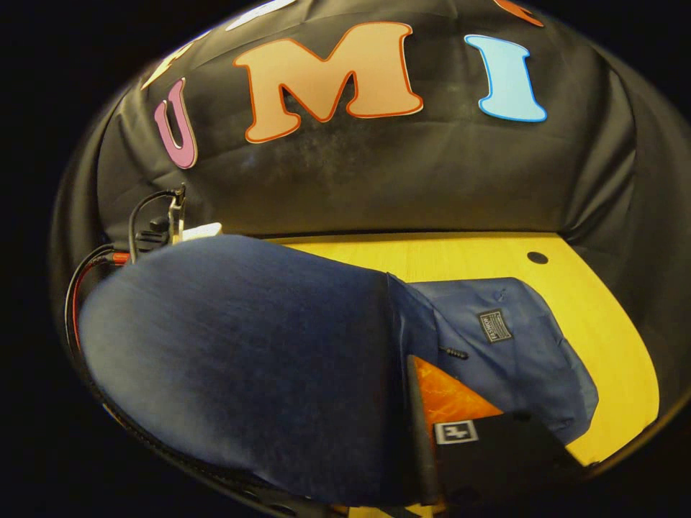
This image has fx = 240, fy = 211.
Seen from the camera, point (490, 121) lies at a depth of 33.0 centimeters.
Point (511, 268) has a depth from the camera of 38.5 centimeters.
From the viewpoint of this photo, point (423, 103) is 33.8 centimeters away.
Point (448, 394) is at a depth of 8.5 centimeters.
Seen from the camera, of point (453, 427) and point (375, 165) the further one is point (375, 165).
